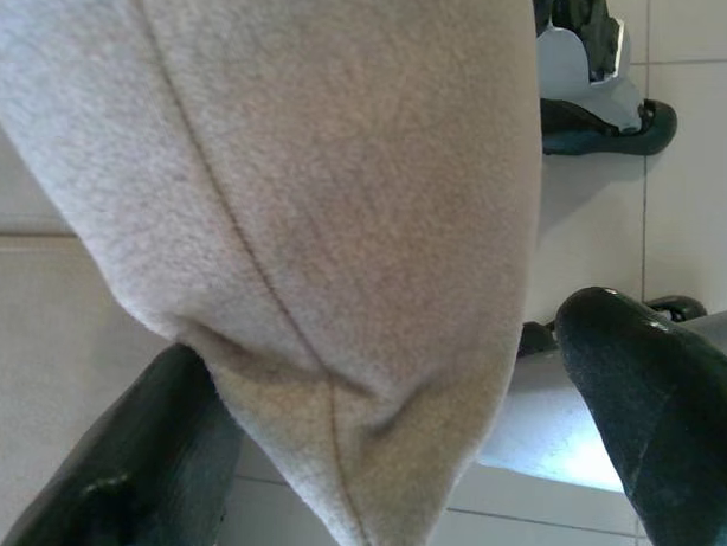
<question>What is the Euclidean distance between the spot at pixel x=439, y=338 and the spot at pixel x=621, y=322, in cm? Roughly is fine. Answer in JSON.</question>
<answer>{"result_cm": 3}</answer>
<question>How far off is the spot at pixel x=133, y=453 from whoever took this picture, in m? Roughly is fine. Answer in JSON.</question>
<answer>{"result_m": 0.06}</answer>
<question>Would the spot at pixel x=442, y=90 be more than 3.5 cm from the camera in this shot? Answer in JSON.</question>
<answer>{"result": true}</answer>
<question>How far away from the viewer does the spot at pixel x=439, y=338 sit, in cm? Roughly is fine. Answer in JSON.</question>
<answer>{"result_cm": 8}</answer>
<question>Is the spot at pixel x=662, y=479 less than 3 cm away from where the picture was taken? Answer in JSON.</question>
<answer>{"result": false}</answer>
